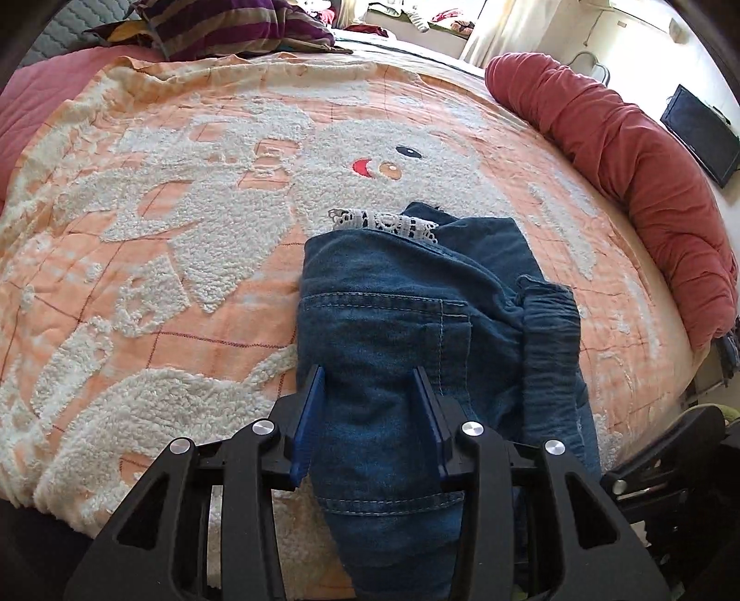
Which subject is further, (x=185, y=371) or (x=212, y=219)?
(x=212, y=219)

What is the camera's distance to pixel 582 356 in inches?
7.44

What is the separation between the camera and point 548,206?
1.097 feet

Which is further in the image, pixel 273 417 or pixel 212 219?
pixel 212 219

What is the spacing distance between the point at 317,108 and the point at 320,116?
2.8cm

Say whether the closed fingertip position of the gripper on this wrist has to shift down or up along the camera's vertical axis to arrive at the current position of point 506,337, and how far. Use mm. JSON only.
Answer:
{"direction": "up", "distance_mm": 19}

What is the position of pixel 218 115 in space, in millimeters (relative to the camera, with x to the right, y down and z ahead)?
(-196, -248, 273)

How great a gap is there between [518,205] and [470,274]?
0.24 metres

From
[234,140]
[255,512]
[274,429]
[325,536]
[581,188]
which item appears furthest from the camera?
[581,188]

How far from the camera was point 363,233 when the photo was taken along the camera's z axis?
0.465 feet

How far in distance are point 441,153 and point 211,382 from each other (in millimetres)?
355

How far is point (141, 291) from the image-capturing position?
0.14m

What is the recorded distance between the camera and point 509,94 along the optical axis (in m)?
0.59

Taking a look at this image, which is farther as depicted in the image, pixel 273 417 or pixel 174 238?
pixel 174 238

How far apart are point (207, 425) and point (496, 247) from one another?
214 mm

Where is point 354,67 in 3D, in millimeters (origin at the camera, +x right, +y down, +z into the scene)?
(-26, -463, 410)

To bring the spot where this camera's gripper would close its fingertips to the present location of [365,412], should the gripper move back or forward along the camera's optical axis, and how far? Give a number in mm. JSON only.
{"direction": "back", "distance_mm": 23}

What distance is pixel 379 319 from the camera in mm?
120

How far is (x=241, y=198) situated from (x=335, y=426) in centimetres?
18.8

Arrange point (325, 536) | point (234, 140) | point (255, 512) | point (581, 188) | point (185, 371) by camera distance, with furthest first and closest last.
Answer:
point (581, 188) > point (234, 140) > point (185, 371) > point (325, 536) > point (255, 512)

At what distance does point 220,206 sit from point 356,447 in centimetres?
19.8

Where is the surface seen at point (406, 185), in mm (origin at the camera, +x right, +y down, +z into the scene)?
(37, -114, 254)

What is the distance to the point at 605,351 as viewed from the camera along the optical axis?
0.20 meters

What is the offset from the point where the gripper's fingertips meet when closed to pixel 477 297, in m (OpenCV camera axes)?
(0.057, -0.038, 0.007)

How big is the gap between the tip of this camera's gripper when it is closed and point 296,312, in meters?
0.06

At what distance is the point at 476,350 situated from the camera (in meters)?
0.12

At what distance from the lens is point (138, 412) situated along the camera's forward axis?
10.3cm
